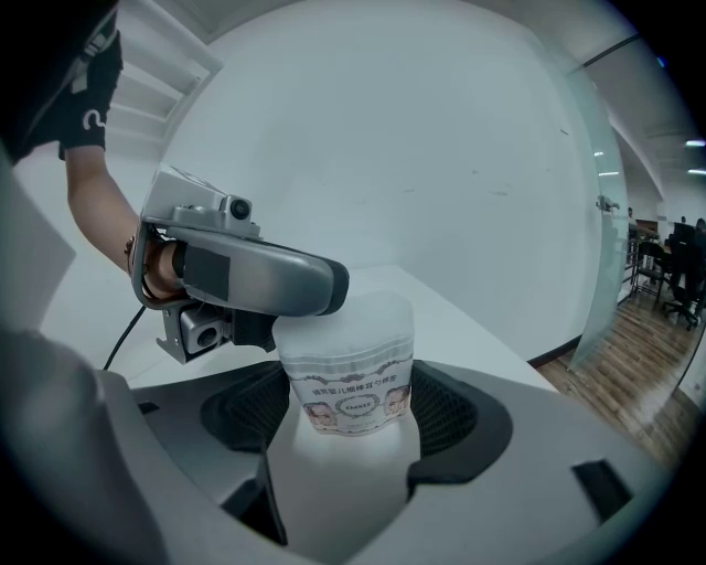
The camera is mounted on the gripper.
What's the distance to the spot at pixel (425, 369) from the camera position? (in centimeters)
7cm
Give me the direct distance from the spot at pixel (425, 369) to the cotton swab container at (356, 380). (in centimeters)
3cm
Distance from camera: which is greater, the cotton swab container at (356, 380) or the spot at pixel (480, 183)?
the spot at pixel (480, 183)
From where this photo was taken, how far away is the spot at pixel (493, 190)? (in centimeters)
48cm
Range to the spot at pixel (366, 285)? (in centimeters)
41cm
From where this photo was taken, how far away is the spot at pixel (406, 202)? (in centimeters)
53cm
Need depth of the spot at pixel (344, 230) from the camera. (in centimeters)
58cm
